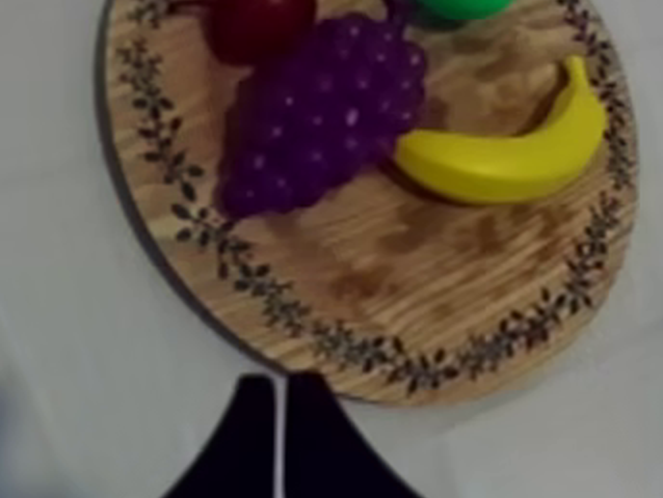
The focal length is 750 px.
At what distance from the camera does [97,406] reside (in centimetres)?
31.9

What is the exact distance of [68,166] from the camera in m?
0.33

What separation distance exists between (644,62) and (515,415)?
274 millimetres

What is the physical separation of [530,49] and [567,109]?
0.06 metres

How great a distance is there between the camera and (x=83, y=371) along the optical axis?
32.0cm

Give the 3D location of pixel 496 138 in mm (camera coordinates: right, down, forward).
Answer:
(96, -64, 424)

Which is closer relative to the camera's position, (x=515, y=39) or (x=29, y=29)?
(x=29, y=29)

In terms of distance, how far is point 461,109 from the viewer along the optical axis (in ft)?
1.37

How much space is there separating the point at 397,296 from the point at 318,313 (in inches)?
1.80

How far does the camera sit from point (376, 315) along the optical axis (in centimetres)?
37.1

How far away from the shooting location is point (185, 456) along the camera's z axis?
0.33 meters

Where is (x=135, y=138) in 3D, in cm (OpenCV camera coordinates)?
(-9.0, -5.2, 33.5)

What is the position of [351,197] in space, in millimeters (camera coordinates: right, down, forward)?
(10, -26, 384)

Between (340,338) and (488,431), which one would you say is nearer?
(340,338)

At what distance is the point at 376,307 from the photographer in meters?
0.37

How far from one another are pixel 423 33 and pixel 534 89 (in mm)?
82

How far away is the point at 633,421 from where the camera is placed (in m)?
0.44

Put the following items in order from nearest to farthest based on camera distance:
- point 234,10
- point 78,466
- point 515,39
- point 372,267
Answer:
1. point 78,466
2. point 234,10
3. point 372,267
4. point 515,39

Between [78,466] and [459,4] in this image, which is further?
[459,4]

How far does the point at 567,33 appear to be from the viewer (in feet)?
1.49

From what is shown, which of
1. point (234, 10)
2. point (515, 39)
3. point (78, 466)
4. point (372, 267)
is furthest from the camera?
point (515, 39)

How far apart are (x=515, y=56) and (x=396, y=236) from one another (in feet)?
0.48

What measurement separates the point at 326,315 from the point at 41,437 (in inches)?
5.74
